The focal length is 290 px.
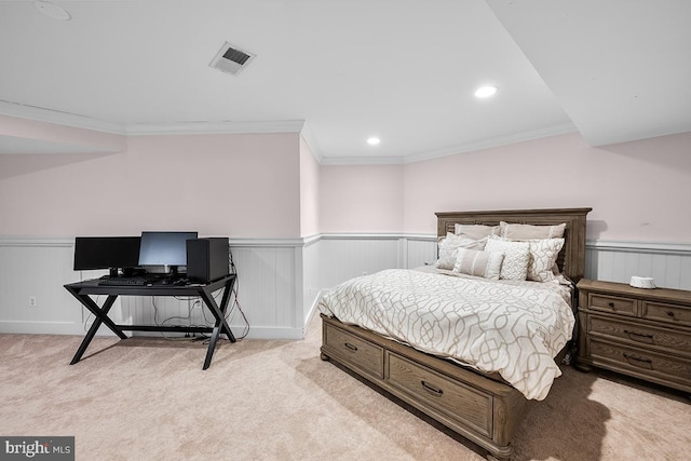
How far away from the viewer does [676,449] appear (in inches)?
63.9

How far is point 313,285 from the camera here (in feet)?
13.3

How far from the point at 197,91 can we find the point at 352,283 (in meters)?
2.05

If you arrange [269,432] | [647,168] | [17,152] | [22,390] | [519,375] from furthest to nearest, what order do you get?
[17,152] > [647,168] > [22,390] > [269,432] > [519,375]

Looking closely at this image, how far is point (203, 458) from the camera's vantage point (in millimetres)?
1591

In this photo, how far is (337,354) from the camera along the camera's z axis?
2.54 meters

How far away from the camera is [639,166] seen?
2.66 meters

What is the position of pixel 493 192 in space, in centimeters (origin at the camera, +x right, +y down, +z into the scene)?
(187, -47, 363)

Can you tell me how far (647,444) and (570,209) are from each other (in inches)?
76.0

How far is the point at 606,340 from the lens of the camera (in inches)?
92.1

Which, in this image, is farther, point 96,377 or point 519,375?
point 96,377

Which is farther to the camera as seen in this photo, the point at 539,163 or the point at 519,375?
the point at 539,163

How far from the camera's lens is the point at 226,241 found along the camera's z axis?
298cm

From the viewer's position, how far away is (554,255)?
107 inches

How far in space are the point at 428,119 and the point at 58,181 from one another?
4.08 meters

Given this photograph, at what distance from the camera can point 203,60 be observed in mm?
1891

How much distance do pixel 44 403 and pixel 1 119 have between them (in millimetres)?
2493

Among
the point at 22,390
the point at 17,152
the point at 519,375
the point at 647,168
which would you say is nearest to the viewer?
the point at 519,375

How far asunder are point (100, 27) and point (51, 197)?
8.73 feet

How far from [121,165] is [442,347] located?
144 inches

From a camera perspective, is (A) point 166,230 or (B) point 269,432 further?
(A) point 166,230

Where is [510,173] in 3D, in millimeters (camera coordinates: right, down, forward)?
(1989, -691, 3486)

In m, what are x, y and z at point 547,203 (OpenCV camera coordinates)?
(2.25, -0.30, 3.21)
